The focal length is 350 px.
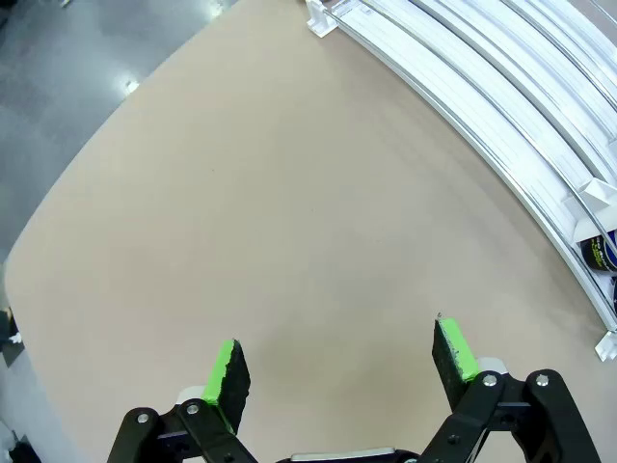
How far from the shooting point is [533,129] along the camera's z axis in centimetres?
22.0

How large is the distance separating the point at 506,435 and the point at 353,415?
0.405 feet

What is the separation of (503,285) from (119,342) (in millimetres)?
325

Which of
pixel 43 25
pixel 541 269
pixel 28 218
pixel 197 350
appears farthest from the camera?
pixel 43 25

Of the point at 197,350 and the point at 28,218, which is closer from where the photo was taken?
the point at 197,350

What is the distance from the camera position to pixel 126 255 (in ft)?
0.939

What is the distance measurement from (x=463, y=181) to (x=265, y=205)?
0.487 feet

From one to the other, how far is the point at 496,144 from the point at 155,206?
0.921 feet

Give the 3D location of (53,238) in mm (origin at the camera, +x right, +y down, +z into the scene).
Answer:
(-278, 4, 312)

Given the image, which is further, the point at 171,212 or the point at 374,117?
the point at 171,212

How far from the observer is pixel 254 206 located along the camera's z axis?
26.5cm

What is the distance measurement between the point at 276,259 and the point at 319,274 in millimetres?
34

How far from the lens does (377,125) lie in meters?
0.252

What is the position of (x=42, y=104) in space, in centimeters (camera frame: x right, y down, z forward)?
(-160.9, -79.3, 157.8)

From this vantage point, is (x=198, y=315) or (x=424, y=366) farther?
(x=198, y=315)

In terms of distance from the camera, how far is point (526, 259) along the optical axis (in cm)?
21.9

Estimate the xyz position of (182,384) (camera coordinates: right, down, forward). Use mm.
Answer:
(-105, 125, 262)

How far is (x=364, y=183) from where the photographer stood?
25.0 centimetres

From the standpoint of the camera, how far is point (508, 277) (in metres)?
0.221

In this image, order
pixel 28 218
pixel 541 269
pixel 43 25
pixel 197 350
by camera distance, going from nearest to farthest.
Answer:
pixel 541 269 → pixel 197 350 → pixel 28 218 → pixel 43 25

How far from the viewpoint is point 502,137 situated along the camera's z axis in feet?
0.736

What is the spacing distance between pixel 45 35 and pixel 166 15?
4.225ft

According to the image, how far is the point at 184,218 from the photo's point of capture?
277 millimetres
